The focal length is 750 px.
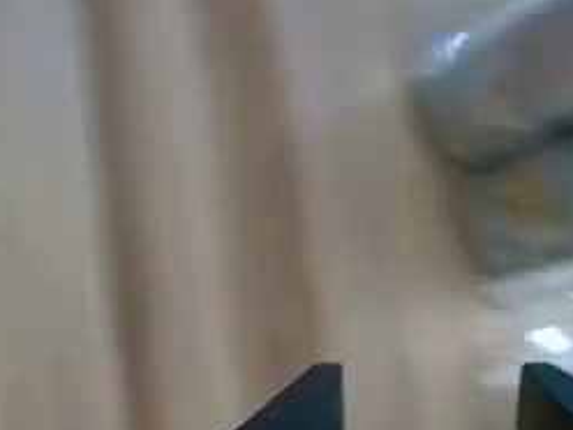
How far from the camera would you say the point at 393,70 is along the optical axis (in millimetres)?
368

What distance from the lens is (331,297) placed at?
1.014 ft

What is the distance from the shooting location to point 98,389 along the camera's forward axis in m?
0.247

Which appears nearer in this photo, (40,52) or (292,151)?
(40,52)

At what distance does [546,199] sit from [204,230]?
15.0 centimetres

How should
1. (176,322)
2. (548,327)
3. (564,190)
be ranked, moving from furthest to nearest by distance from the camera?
1. (548,327)
2. (564,190)
3. (176,322)

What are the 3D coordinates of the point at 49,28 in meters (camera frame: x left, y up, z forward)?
(0.081, 0.064, 0.275)

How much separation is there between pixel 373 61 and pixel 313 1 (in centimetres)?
3.9

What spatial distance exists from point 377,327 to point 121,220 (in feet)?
0.384

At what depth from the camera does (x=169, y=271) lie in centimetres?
27.3

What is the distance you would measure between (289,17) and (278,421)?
0.279 meters

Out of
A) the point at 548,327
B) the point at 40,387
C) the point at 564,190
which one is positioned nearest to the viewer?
the point at 40,387

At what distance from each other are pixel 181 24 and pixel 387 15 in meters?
0.118

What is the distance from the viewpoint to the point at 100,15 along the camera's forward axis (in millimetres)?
287

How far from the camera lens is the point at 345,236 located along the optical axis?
0.322 metres

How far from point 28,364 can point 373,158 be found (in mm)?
175

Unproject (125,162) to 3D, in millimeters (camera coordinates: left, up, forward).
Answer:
(56, 18, 276)

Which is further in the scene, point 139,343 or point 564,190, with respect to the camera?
point 564,190

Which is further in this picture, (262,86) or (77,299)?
(262,86)

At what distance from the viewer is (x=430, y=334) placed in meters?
0.333

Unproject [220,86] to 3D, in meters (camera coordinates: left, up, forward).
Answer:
(0.025, 0.051, 0.308)

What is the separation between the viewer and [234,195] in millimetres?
297

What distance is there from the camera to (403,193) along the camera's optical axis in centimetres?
34.9
